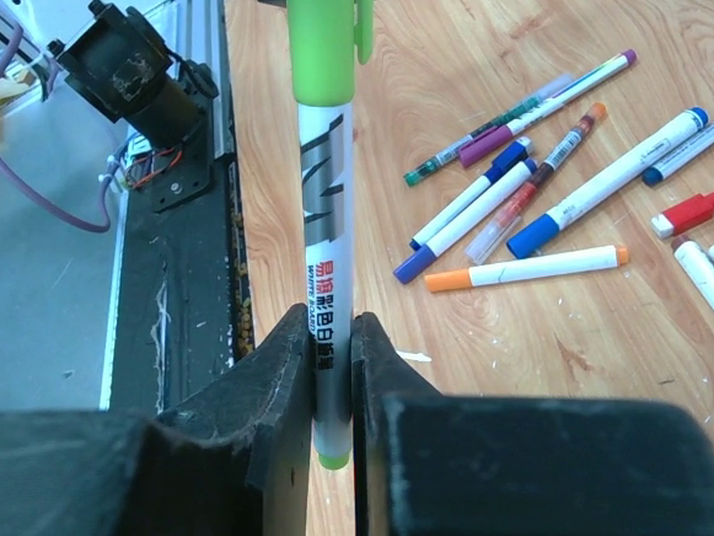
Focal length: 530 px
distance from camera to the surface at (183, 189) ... 50.8 cm
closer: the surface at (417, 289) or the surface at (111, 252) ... the surface at (417, 289)
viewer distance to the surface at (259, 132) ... 51.4 cm
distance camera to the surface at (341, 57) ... 9.1 cm
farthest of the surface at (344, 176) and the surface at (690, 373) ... the surface at (690, 373)
